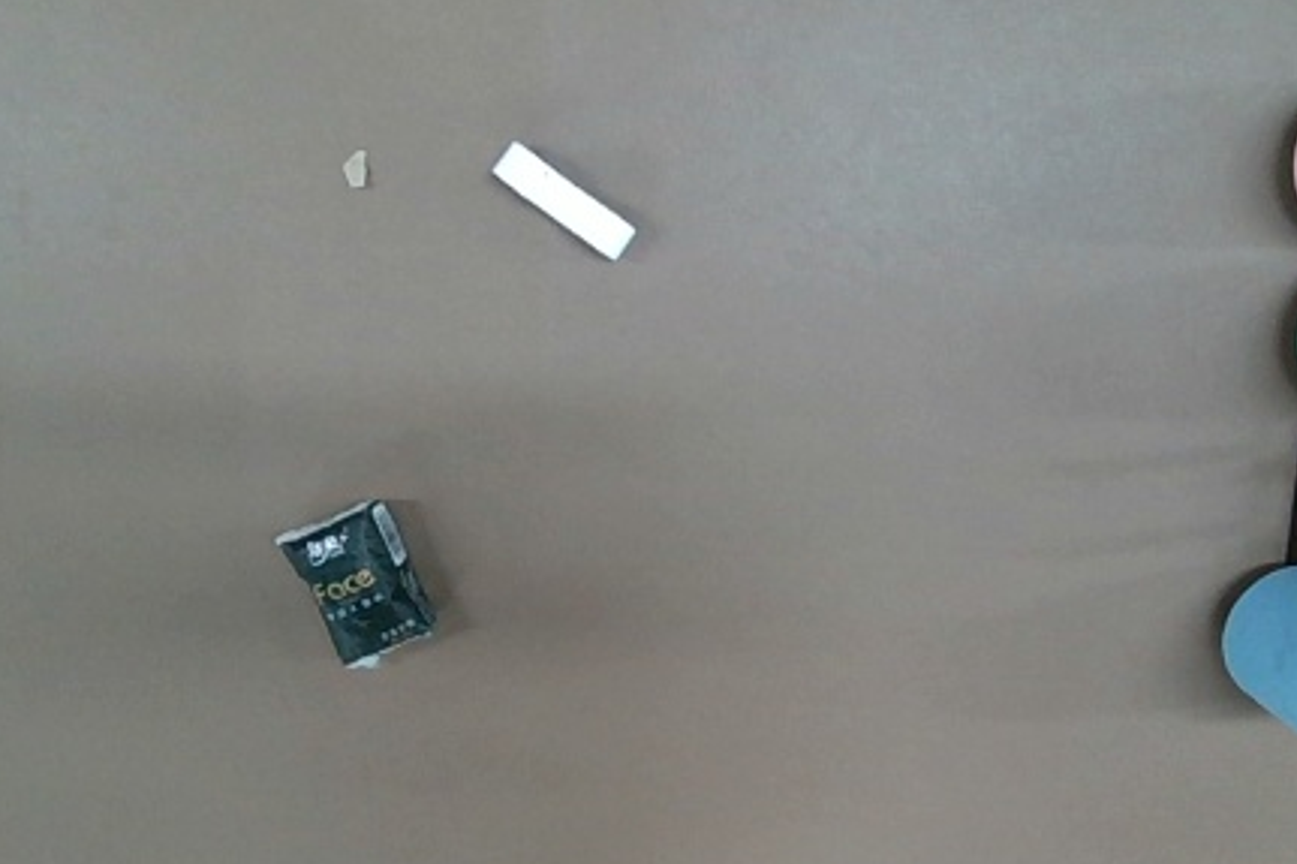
width across the black snack packet - 52 mm
the black snack packet at (359, 585) ↔ the white paper scrap at (561, 200) distance - 212 mm
the black snack packet distance from lens - 575 mm
